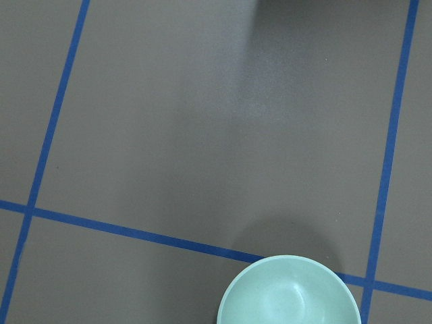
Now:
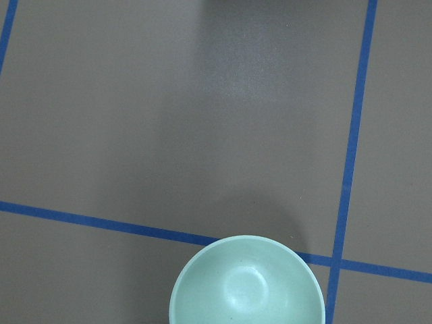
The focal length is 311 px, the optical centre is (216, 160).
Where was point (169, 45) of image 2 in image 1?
[217, 77]
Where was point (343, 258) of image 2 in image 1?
[376, 279]
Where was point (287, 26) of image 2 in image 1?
[325, 61]
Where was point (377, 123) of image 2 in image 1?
[410, 153]
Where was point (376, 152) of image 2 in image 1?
[409, 181]
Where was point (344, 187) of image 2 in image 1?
[378, 213]
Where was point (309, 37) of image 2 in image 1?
[346, 71]
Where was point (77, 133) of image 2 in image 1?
[133, 154]
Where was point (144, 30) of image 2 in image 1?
[194, 63]
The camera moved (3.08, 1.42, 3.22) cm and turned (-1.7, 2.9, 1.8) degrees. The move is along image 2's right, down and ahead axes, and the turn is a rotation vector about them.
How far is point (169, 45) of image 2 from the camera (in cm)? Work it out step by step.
Match in image 1: (217, 77)
Lens distortion: small
With the camera's turn undone = (217, 77) rotated by (1.7, -2.9, -1.8) degrees = (198, 67)
Disparity in x = 198 − 169 = 29 px
Pixels from centre = 198 − 216 = -18 px
Depth = (focal length × move right − pixels from centre × move ahead) / disparity = (311 × 3.08 − (-18) × 3.22) / 29 = (957.88 − (-57.96)) / 29 = 1015.84 / 29 = 35.0 cm
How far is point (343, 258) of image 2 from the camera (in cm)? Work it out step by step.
Match in image 1: (376, 279)
Lens distortion: small
With the camera's turn undone = (376, 279) rotated by (1.7, -2.9, -1.8) degrees = (358, 261)
Disparity in x = 358 − 343 = 15 px
Pixels from centre = 358 − 216 = 142 px
Depth = (focal length × move right − pixels from centre × move ahead) / disparity = (311 × 3.08 − 142 × 3.22) / 15 = (957.88 − 457.24) / 15 = 500.64 / 15 = 33.4 cm
